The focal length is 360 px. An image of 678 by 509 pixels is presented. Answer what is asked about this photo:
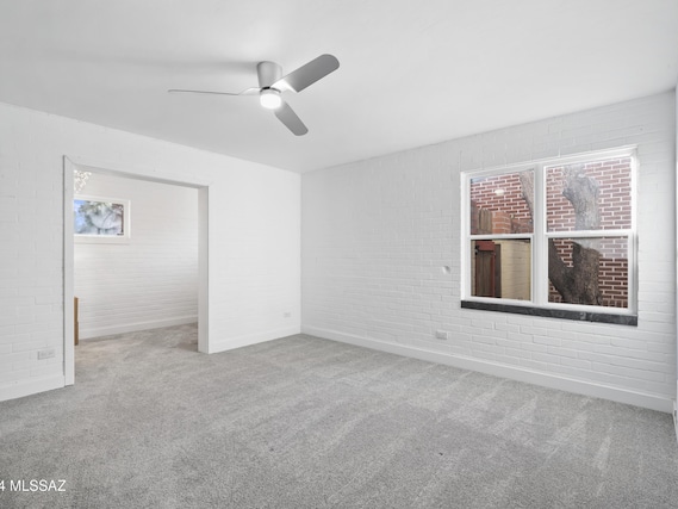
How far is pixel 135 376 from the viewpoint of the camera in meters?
3.80

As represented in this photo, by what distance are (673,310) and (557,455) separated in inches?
65.6

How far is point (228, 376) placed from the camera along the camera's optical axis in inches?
150

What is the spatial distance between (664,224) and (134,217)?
6.94 meters

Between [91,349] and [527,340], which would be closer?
[527,340]

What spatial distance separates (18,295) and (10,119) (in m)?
1.58

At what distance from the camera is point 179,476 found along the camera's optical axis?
6.87ft

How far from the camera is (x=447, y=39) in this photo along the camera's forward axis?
2240 mm

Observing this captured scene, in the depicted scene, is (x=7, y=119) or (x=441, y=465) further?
(x=7, y=119)

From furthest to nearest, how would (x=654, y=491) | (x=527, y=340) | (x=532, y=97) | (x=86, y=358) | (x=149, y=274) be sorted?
(x=149, y=274), (x=86, y=358), (x=527, y=340), (x=532, y=97), (x=654, y=491)

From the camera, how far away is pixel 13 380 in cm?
326

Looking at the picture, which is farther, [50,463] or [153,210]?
[153,210]

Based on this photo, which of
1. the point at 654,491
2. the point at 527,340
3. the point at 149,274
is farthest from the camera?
the point at 149,274

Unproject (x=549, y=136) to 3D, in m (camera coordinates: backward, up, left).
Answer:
(-3.51, 1.17, -2.09)

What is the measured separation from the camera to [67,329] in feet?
11.7

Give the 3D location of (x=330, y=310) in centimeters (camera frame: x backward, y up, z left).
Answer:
(-551, -86, 13)

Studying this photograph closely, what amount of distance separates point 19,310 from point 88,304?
249 centimetres

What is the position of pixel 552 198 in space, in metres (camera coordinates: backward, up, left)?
(-3.61, 0.57, -2.18)

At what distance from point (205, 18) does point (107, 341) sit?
195 inches

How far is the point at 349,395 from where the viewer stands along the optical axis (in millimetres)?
3296

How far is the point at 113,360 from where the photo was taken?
435 centimetres

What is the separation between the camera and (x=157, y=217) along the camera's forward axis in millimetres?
6399

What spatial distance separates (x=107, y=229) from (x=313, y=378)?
4371mm
